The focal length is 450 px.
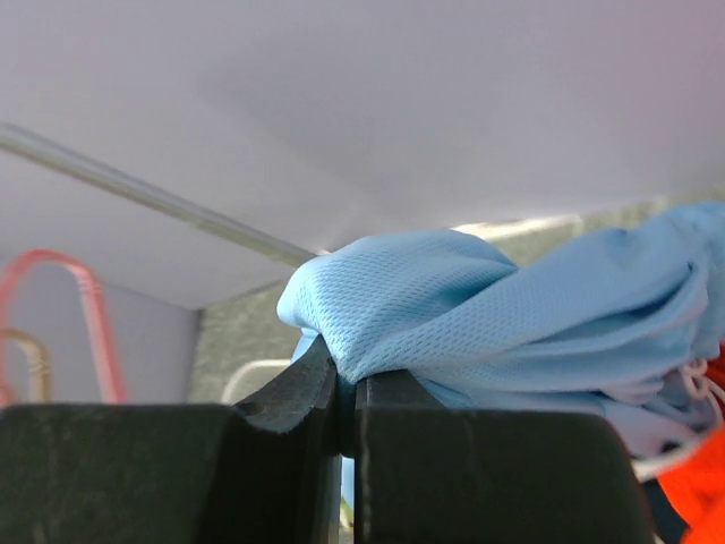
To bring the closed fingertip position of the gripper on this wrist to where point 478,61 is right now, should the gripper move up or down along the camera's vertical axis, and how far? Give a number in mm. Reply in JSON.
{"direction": "up", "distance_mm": 203}

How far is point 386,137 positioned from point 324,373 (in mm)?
442

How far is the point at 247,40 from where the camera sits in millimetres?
392

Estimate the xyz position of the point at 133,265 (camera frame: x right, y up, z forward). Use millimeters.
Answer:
(-433, 7, 805)

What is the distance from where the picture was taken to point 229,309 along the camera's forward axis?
92.6cm

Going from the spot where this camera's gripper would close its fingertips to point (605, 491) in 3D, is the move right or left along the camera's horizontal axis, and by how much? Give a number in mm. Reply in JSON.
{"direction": "right", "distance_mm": 21}

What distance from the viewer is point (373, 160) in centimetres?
54.1

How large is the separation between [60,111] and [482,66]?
1.460ft

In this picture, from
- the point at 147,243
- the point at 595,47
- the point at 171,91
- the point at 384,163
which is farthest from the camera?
the point at 147,243

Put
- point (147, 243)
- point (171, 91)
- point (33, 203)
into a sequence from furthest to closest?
point (147, 243) → point (33, 203) → point (171, 91)

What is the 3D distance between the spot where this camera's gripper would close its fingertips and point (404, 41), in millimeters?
317

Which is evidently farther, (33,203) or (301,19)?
(33,203)

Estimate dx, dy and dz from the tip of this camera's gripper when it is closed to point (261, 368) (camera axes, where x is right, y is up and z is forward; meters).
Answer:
(-0.167, -0.137, 0.547)

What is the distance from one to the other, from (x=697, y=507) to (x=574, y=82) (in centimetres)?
35.5

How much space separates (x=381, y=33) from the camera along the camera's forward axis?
0.375 meters

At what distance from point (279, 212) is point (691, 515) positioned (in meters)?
0.569

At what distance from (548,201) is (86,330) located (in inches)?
32.31

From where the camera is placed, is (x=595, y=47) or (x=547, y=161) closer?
(x=595, y=47)

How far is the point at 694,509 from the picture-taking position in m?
0.315

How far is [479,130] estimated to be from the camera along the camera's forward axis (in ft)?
1.560

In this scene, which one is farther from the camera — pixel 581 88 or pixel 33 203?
pixel 33 203

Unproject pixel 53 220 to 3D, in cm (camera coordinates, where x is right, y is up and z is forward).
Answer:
(-48.2, 7.5, 66.9)

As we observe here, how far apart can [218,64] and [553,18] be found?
0.298m

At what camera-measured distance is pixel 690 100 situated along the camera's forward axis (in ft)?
1.344

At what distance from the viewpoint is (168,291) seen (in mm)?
905

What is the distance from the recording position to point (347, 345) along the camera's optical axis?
0.102m

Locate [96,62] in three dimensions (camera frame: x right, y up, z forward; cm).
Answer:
(-26.3, 19.8, 42.3)
